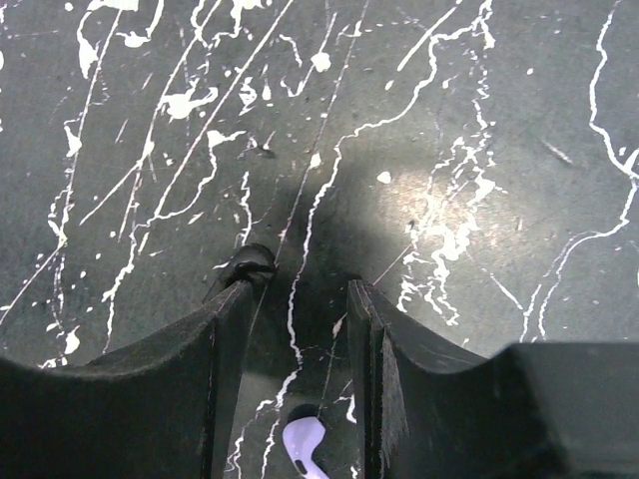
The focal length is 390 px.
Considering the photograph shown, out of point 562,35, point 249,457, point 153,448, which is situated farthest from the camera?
point 249,457

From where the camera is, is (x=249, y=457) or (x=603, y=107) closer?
(x=603, y=107)

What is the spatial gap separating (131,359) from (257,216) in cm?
8.8

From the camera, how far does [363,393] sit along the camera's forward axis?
112mm

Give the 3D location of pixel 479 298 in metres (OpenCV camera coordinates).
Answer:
(0.061, 0.021, 0.151)

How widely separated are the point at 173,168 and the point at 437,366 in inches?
5.02

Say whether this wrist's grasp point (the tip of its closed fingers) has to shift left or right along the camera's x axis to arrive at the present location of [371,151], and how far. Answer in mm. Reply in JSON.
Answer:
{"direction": "right", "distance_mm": 27}

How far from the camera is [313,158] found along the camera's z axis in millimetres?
149

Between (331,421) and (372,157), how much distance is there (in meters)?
0.108

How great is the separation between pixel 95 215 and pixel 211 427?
108 mm

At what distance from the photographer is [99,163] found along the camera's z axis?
0.509 ft

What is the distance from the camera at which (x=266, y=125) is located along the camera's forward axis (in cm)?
14.9

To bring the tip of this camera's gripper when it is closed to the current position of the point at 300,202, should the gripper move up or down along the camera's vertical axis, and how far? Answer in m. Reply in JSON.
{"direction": "up", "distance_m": 0.033}

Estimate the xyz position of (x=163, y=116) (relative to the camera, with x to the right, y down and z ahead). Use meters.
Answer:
(-0.061, -0.049, 0.151)

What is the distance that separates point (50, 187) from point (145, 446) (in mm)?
139

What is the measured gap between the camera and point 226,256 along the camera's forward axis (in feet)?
0.512

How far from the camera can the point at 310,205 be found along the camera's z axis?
0.151m

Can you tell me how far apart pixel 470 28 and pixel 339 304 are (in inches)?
4.43

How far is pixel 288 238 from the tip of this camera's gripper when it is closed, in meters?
0.020

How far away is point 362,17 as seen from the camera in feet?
0.466

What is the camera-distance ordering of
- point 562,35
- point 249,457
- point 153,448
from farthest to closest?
point 249,457, point 562,35, point 153,448

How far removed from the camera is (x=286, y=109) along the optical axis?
0.148 m

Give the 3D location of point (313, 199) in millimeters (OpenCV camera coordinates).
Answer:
(-3, -17, 151)

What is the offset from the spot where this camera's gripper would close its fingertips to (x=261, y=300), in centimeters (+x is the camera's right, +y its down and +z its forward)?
(-1.6, 0.6, 0.8)

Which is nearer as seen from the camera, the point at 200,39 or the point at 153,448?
the point at 153,448

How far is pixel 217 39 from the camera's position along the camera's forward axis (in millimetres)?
146
